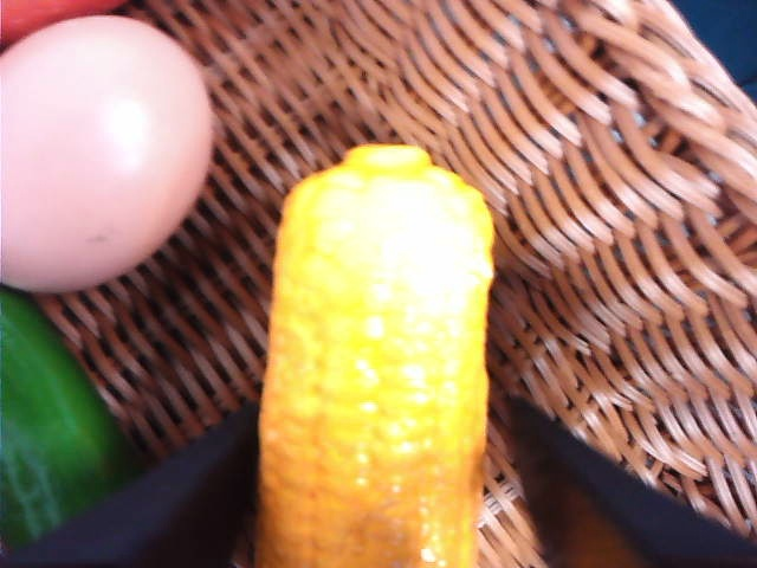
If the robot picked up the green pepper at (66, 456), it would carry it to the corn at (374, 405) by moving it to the right in the frame.
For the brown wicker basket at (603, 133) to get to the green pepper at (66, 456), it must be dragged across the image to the left.
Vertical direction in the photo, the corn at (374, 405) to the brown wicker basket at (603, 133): up.
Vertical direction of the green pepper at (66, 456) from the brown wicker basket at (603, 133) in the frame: down
